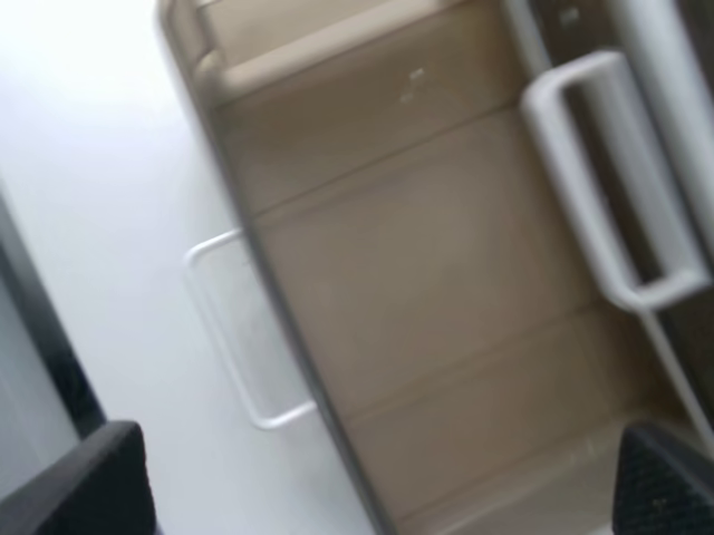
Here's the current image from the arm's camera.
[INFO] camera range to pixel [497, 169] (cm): 41.7
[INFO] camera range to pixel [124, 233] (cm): 42.5
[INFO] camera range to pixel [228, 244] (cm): 42.5
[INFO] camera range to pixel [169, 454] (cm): 42.6
